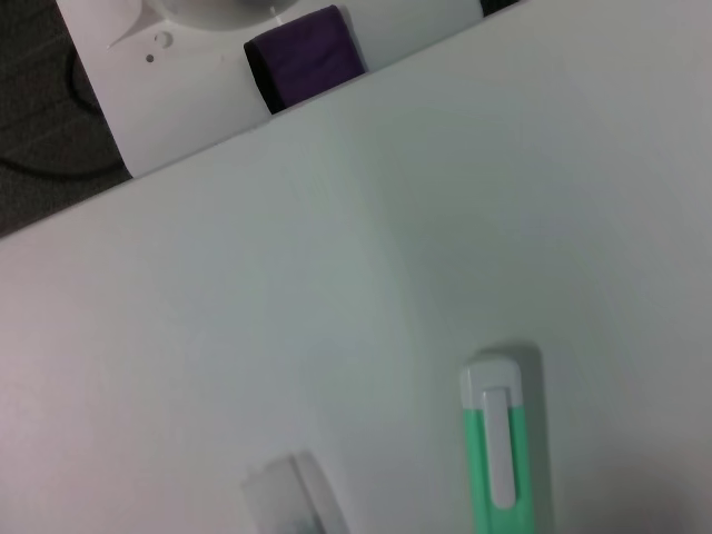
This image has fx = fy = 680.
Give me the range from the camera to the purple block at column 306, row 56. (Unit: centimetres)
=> 71.4 centimetres or so.
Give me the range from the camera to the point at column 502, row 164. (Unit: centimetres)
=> 19.0 centimetres or so.
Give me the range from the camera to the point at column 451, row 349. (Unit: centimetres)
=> 19.2 centimetres or so.
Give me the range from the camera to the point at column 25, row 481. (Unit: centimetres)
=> 20.5 centimetres or so.
